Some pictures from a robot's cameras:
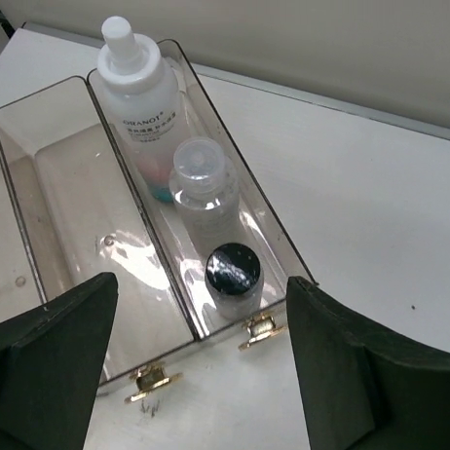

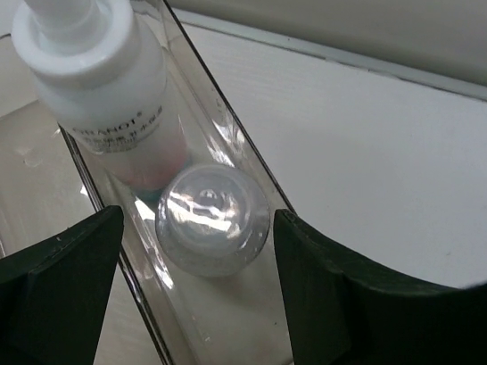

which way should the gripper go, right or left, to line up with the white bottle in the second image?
left
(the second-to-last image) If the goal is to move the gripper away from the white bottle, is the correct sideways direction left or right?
right
